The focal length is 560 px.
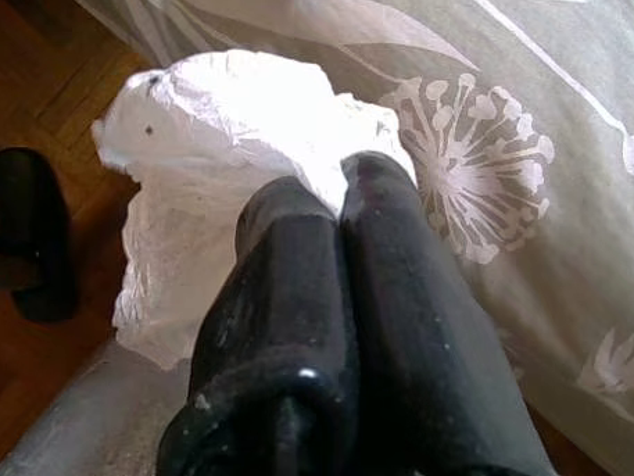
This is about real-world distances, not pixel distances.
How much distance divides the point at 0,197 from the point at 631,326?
0.658 m

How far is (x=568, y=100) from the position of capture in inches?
8.77

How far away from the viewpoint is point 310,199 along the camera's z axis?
78 mm

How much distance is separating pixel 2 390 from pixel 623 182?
745 mm

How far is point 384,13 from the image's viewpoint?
215mm

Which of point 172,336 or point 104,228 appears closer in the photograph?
point 172,336

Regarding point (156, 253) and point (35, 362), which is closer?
point (156, 253)

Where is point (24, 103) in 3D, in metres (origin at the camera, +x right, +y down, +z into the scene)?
(-0.341, -0.156, 0.642)

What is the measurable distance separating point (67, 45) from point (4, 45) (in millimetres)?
71

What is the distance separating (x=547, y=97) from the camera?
22.3 centimetres

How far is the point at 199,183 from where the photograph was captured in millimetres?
103

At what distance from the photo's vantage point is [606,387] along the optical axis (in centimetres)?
27.1

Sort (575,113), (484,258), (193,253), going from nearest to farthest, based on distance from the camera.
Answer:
1. (193,253)
2. (575,113)
3. (484,258)

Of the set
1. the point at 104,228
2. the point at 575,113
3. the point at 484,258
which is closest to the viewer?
the point at 575,113

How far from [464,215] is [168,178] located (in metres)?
0.168

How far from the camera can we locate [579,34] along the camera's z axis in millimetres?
218

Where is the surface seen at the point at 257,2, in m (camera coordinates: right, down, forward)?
(-0.024, -0.096, 0.225)

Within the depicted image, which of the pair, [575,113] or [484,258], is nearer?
[575,113]

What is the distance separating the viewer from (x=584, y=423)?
11.08 inches

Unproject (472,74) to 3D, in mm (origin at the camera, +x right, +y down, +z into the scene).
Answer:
(61, -65, 221)

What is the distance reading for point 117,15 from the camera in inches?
10.31

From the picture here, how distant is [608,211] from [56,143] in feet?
1.994

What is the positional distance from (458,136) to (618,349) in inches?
5.02
